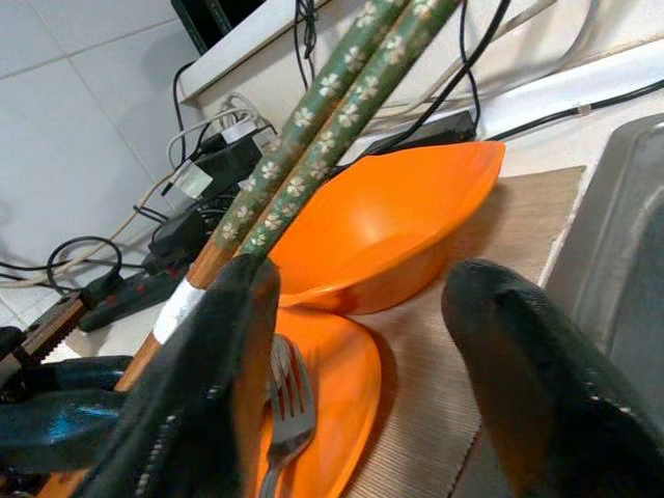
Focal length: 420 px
Depth check: which is nearer the camera, pixel (82, 248) or pixel (611, 331)?
pixel (611, 331)
is pixel (343, 406) behind pixel (32, 26) depth-wise
Nope.
how far pixel (611, 331) from pixel (19, 239)
(in metres) Leave out the unit.
0.705
